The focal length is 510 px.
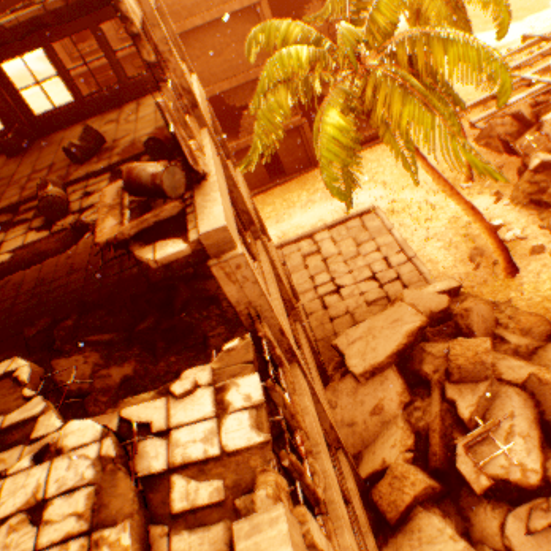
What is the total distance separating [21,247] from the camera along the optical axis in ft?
36.0

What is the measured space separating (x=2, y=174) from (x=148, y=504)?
12447 millimetres

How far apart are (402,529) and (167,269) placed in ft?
25.6

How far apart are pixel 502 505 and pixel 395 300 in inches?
357

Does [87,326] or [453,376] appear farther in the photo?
[453,376]

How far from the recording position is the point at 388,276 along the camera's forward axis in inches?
825

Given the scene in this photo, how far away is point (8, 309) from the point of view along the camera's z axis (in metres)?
15.9

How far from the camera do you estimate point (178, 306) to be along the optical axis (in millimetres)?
11374

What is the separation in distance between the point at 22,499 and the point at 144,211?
5.23 m

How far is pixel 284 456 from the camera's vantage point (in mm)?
5985

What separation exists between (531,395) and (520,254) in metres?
8.13

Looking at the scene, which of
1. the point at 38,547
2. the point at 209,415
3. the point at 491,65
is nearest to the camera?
the point at 38,547

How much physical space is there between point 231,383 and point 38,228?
7047 mm

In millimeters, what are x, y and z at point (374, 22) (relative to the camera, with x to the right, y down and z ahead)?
(2860, -6812, 14826)

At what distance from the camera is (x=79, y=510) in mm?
4943

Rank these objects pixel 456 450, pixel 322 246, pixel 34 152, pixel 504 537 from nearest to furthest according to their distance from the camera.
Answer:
pixel 504 537
pixel 456 450
pixel 34 152
pixel 322 246

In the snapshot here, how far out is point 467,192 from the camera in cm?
2431

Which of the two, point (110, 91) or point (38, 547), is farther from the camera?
point (110, 91)

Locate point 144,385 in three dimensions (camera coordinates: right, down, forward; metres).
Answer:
(-2.54, 2.27, 10.45)

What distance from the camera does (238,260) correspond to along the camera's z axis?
27.3 ft

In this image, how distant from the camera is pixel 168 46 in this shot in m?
11.4

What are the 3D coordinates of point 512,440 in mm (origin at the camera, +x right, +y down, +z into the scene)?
(5851, 4081, 11353)

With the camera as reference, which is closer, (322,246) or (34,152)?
(34,152)
